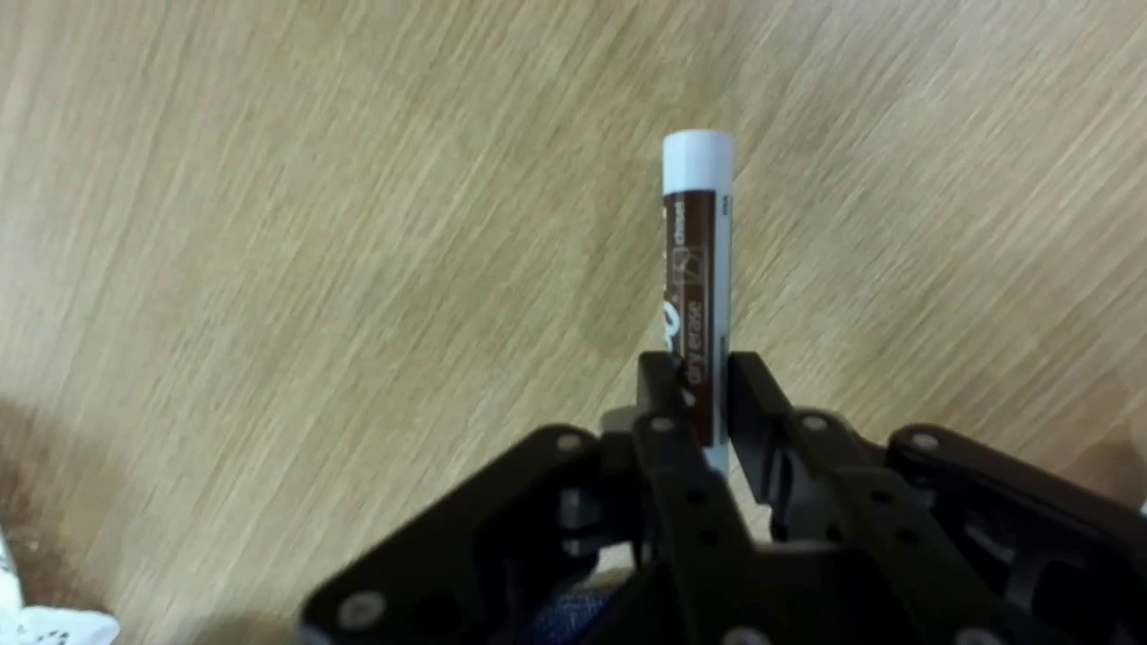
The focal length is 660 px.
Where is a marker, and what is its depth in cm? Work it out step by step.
Location: (693, 270)
Opposite edges: (665, 301), (729, 301)
Apparent size = 729 - 665 = 64 px
Actual size: about 1.6 cm
Distance from the camera = focal length * actual size / apparent size = 660 * 1.6 / 64 = 16.5 cm
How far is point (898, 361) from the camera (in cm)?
19.3
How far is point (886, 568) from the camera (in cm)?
8.3
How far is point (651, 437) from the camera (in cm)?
12.2
